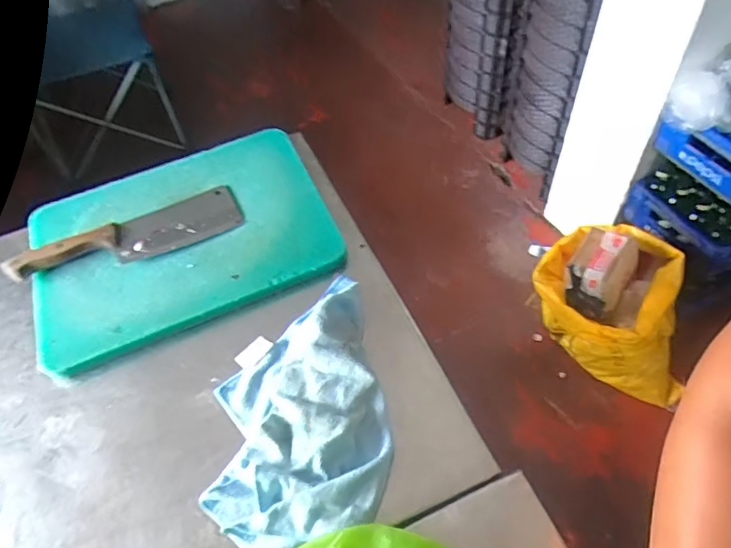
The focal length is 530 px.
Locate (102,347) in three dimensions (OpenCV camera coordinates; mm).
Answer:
(-312, 87, 624)

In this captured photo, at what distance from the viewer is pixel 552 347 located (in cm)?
145.6

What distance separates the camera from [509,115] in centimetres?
174.0

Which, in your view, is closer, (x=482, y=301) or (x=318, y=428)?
(x=318, y=428)

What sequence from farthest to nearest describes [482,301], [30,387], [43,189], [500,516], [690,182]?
[43,189] → [482,301] → [690,182] → [30,387] → [500,516]

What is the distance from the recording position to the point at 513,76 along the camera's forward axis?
1630 mm

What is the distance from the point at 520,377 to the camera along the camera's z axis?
1.41 meters

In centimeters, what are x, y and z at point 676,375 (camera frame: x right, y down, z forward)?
(80.3, 26.3, 136.0)

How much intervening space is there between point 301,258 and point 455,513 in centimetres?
34.6

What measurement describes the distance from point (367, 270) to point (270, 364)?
16.9 centimetres

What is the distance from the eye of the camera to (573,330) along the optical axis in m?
1.23

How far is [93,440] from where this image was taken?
1.889ft

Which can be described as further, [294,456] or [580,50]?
[580,50]

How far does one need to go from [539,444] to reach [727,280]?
0.61m

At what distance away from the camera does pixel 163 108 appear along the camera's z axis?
6.612 feet

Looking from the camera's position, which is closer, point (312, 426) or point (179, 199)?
point (312, 426)

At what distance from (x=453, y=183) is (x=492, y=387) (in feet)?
2.63

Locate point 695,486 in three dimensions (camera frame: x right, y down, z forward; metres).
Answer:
(0.215, 0.138, 0.342)

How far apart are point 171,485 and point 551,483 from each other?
1007 mm

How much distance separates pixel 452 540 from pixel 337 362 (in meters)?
0.21

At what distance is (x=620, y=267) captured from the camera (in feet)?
3.89

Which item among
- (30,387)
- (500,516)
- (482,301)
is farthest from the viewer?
(482,301)

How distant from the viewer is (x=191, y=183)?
77.1cm
